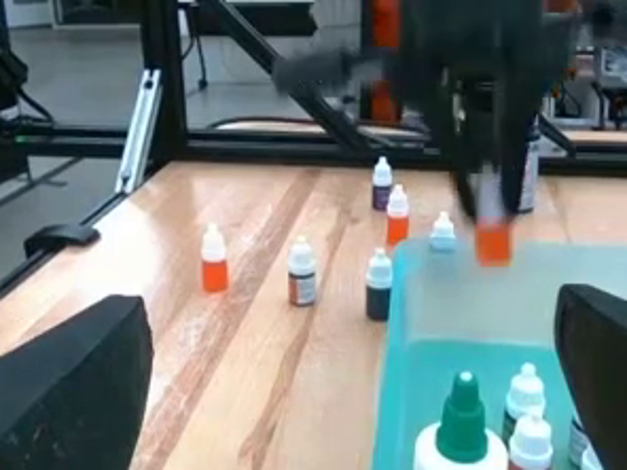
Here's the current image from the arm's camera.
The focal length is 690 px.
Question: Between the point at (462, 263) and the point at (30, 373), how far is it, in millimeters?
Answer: approx 365 mm

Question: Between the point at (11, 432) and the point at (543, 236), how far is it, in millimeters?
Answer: approx 566 mm

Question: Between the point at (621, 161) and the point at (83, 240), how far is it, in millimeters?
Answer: approx 537 mm

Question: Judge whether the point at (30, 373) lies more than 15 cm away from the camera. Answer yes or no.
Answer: no

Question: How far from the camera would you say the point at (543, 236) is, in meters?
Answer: About 0.583 m from the camera.

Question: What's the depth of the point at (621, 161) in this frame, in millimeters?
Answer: That's 715 mm.

